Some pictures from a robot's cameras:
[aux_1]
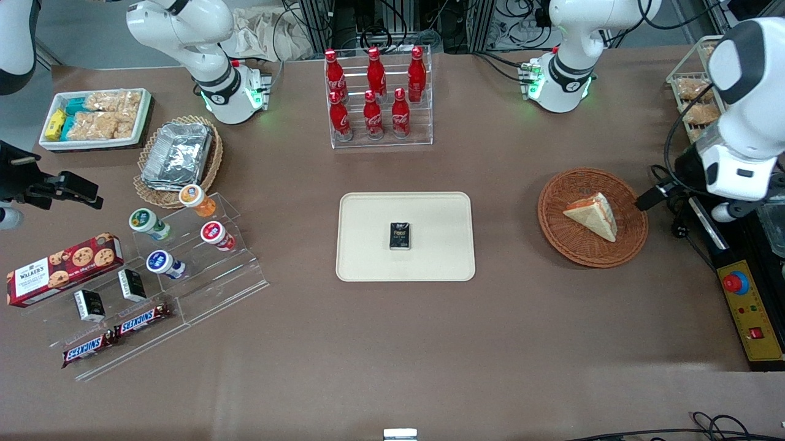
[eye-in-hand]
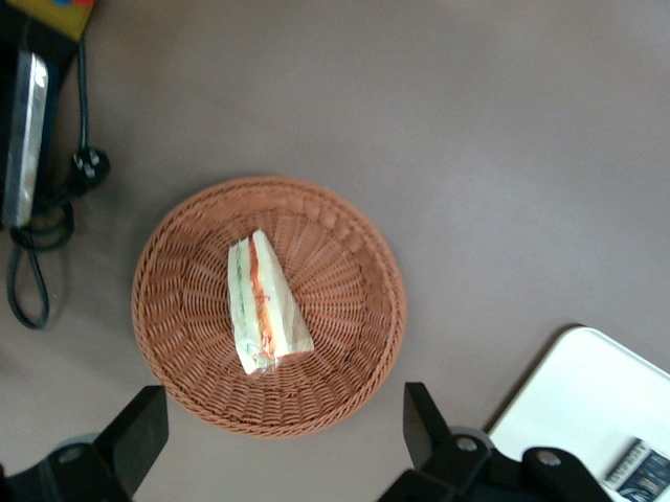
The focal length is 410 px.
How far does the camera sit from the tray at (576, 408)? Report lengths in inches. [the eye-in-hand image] Around 20.4 inches.
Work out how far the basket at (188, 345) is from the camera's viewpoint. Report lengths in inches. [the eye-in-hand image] Estimated at 18.9 inches.
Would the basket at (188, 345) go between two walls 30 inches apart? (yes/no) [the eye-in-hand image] Yes
